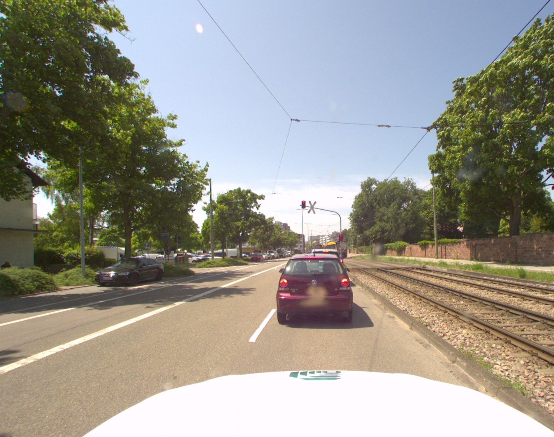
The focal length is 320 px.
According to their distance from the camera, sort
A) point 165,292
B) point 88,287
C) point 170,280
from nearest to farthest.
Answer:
point 165,292 → point 88,287 → point 170,280

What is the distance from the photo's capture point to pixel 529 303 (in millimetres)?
7896

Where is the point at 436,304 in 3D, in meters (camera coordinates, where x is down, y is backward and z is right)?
(2.30, -8.00, 4.31)

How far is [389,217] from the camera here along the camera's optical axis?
215 ft

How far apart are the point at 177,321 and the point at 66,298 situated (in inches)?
335

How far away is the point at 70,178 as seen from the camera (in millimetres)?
20339

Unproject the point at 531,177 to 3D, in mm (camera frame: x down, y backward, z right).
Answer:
(-3205, -23474, 20086)

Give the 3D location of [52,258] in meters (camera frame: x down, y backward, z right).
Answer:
(2.89, -24.13, -15.64)

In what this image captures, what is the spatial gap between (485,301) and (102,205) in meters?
23.8

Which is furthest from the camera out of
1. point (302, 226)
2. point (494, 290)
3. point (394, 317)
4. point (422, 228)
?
point (422, 228)

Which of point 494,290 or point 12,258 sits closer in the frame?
point 494,290

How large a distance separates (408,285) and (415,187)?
205 feet

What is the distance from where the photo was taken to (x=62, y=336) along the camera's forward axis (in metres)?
6.14

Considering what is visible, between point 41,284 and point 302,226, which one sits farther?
point 302,226

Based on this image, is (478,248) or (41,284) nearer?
(41,284)

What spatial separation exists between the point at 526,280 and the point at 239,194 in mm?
45193

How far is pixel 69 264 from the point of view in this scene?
23.5m

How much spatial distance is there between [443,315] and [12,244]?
83.6 feet

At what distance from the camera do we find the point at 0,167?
12.8 meters

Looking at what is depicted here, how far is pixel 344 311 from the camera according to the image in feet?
20.7

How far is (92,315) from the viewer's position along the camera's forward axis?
8.50 metres

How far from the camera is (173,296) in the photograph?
1156 centimetres

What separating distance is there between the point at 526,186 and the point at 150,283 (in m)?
24.7
